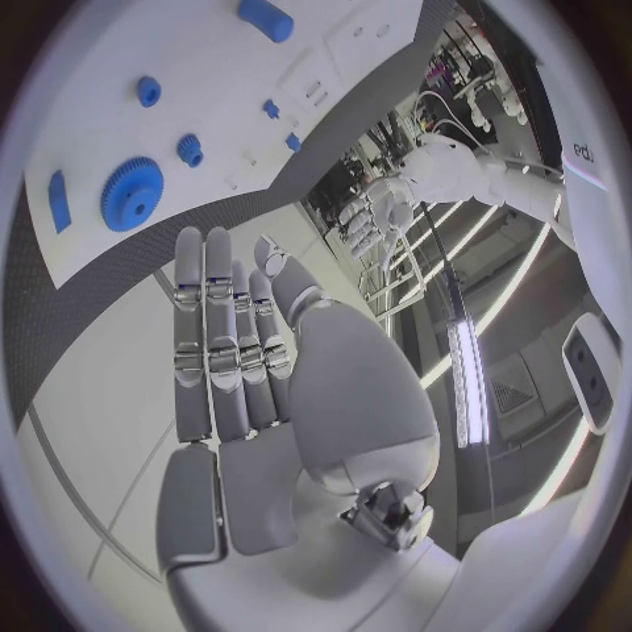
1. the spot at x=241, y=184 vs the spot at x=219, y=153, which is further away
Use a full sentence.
Between the spot at x=241, y=184 and the spot at x=219, y=153, the more distant from the lens is the spot at x=241, y=184.
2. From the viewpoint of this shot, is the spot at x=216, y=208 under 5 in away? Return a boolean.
false
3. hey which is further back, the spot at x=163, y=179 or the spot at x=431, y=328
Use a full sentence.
In terms of distance to the camera, between the spot at x=163, y=179 and the spot at x=431, y=328 the larger belongs to the spot at x=431, y=328.
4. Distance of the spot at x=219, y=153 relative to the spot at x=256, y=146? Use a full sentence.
The estimated distance from the spot at x=219, y=153 to the spot at x=256, y=146 is 2.6 in.
